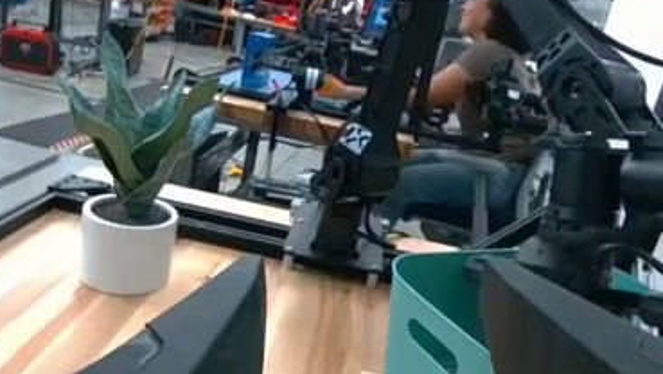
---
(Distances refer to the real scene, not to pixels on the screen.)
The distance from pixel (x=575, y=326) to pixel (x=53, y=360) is 49.8 cm.
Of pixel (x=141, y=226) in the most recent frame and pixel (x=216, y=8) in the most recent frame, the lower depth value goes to pixel (x=141, y=226) in the most recent frame.
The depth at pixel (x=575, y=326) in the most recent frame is 7.7 cm.
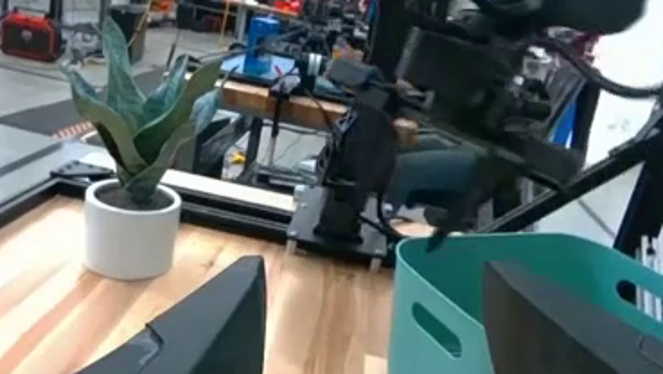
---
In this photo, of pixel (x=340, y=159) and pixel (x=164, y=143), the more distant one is pixel (x=340, y=159).
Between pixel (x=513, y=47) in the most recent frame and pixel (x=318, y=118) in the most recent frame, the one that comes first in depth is pixel (x=513, y=47) in the most recent frame.
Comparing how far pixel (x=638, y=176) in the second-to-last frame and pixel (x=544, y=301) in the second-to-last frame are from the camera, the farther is pixel (x=638, y=176) in the second-to-last frame.
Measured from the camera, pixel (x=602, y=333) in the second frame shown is 7.5 cm away.
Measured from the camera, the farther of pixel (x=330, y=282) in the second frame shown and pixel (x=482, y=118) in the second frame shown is pixel (x=330, y=282) in the second frame shown.
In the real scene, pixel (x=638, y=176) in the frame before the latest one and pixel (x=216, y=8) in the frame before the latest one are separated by 478.5 cm, point to point.
